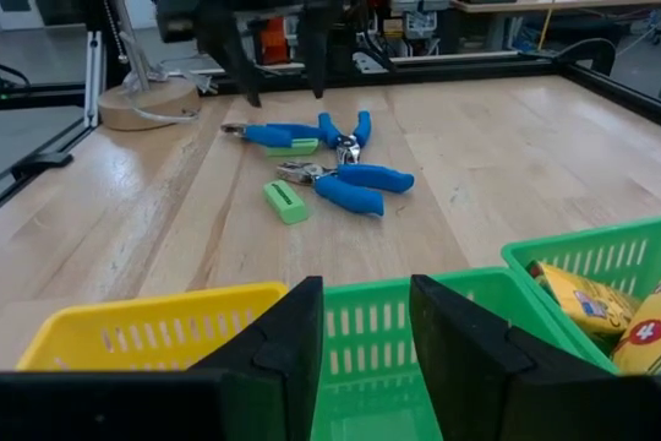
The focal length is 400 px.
Required end-effector translation to the yellow bin @ (145, 335), in cm? A rough figure will do.

left by 10 / down by 6 / forward by 6

How distant is the green bin @ (623, 255) from the gripper fingertips, in cm? A rough figure will do. Just the number.

19

After a 10 cm push forward along its pointing axis, is the end effector still shy of the eraser @ (283, 200)?

Yes

Where does the eraser @ (283, 200) sit, left or right, with respect to the gripper?

left

